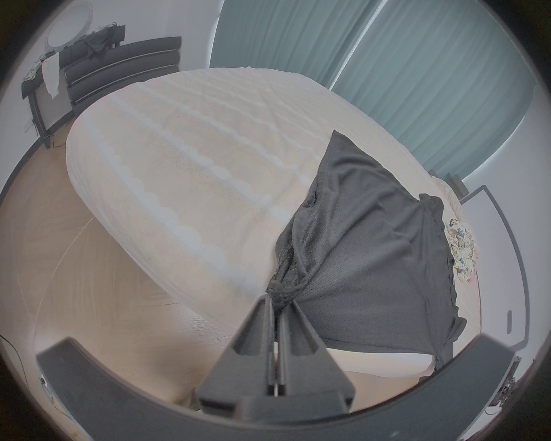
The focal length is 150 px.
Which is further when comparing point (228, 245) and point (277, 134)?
point (277, 134)

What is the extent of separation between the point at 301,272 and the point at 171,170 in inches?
6.84

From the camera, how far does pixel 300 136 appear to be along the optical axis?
27.0cm

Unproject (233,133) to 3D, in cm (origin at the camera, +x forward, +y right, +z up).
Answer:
(20.7, -6.4, 13.4)

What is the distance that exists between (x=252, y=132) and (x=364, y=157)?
27.0cm

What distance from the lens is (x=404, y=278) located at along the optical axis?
178mm

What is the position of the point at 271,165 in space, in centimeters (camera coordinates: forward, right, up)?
(19.9, -0.5, 7.7)

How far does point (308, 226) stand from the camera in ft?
0.530

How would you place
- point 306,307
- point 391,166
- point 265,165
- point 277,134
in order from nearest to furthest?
point 306,307
point 265,165
point 277,134
point 391,166

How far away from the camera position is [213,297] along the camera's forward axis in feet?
0.358

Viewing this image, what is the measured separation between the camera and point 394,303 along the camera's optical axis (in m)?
0.152

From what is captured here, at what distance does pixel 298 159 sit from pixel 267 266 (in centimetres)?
17.5

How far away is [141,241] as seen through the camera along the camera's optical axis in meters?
0.110

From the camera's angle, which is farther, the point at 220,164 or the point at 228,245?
the point at 220,164

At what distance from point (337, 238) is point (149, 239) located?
0.195m

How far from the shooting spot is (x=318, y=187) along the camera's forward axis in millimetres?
205

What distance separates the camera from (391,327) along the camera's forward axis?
0.442ft

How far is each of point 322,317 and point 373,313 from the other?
0.074 metres

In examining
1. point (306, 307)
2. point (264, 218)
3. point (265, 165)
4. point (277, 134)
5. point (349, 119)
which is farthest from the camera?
point (349, 119)

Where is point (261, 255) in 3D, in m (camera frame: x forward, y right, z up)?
(0.136, -0.013, -0.033)

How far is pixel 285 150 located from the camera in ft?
0.752

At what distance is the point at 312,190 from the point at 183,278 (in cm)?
18.1
